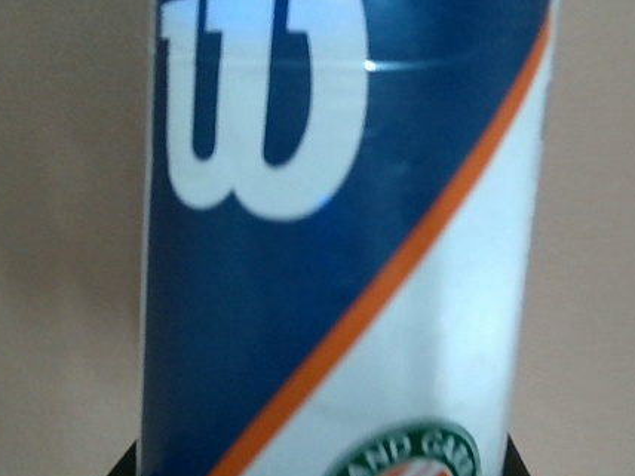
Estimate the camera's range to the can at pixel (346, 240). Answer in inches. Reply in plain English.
The distance from the camera to the can at pixel (346, 240) is 3.1 inches.
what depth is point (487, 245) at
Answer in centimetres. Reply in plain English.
Point (487, 245) lies at roughly 8.5 centimetres from the camera.
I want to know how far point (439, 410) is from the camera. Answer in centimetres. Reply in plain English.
The distance between the lens and point (439, 410) is 8.5 centimetres.
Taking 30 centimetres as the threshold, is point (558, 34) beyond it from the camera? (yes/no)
No
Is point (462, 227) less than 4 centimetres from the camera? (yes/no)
No
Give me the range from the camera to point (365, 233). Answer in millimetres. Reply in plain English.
In camera coordinates, point (365, 233) has a depth of 80 millimetres.
